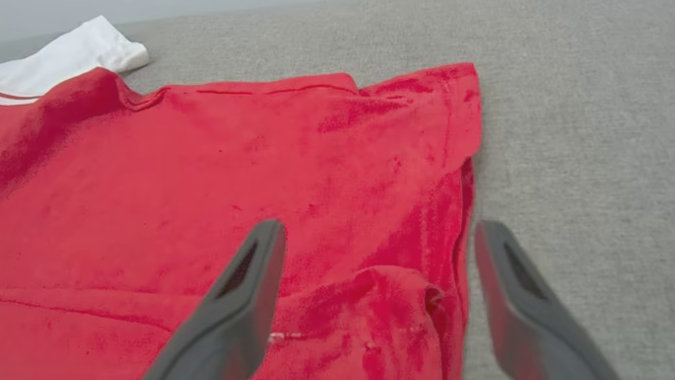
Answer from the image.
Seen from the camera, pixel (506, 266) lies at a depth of nine centimetres.
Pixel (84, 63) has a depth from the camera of thirty-seven centimetres.
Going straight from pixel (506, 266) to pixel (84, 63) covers thirty-eight centimetres.
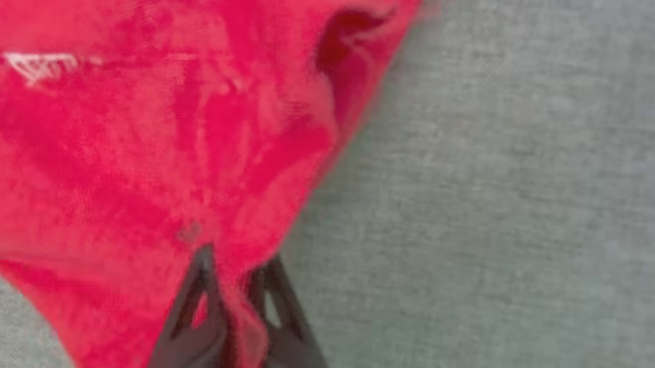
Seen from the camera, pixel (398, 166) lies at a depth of twelve centimetres.
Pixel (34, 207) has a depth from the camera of twelve centimetres.
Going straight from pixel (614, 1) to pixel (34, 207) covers fourteen centimetres.
